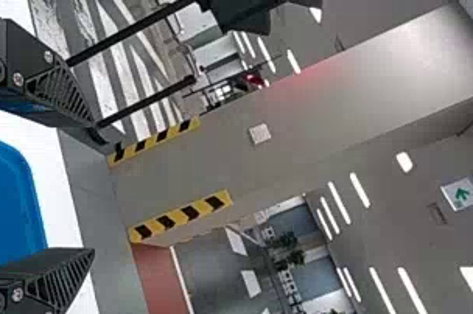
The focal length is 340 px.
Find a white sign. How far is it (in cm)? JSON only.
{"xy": [462, 193], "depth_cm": 279.3}
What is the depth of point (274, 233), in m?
10.89
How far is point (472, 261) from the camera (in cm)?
346.1
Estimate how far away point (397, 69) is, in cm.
223.9
